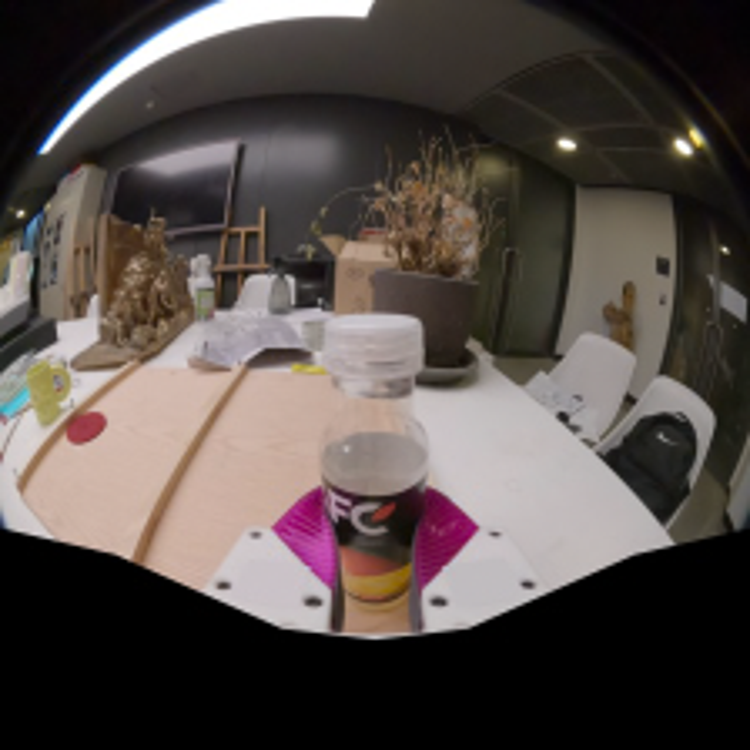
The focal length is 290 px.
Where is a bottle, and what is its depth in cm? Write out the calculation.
Position in the image: (373, 450)
Edges: (323, 462), (426, 462)
Apparent size = 426 − 323 = 103 px
Physical size ≈ 3.8 cm
Depth = focal length × physical size / apparent size = 290 × 3.8 / 103 = 10.7 cm
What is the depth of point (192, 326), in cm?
79.7
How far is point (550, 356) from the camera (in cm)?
360.8
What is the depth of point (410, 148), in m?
2.122
